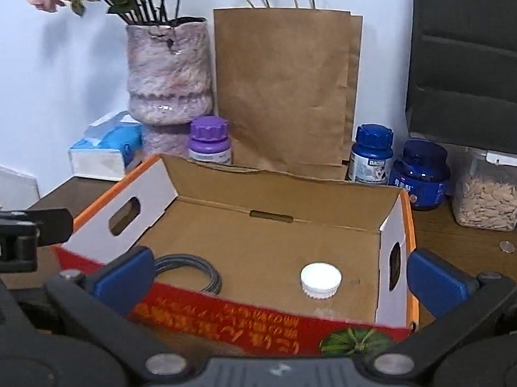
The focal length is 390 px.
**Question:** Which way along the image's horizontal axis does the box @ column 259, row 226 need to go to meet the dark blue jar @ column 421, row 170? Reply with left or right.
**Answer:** right

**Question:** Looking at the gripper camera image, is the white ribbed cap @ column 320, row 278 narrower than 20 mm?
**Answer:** no

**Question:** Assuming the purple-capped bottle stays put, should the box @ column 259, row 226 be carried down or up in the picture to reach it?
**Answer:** up

